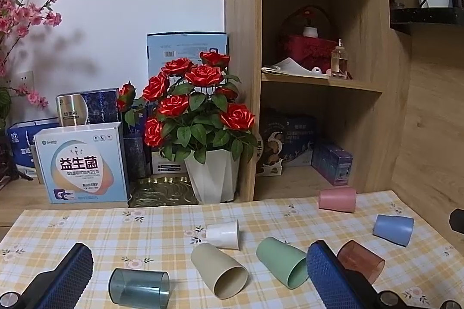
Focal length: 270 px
Query: Which way do you tap the grey-blue cup at (392, 228), left or right in this view, to close the gap between it and the green cup at (282, 259)?
Result: left
Query: A point further along the ray from the red cup at (340, 199) past the beige cup at (208, 263) lies on which side of the beige cup at (208, 263), right or left?
Result: left
Query: Calling sorted(objects, key=lambda o: o.y) on pixel coordinates with y pointing down, which is last, the red cup at (340, 199) or the green cup at (282, 259)?
Result: the green cup
Query: If I put my fingers on the right side of the red cup at (340, 199), from the camera's view, are they between the red cup at (340, 199) and the beige cup at (208, 263)?
Result: no
Query: Which way does the green cup at (282, 259) slide in the picture if it's pulled away from the grey-blue cup at (392, 228), left or right?
Result: left
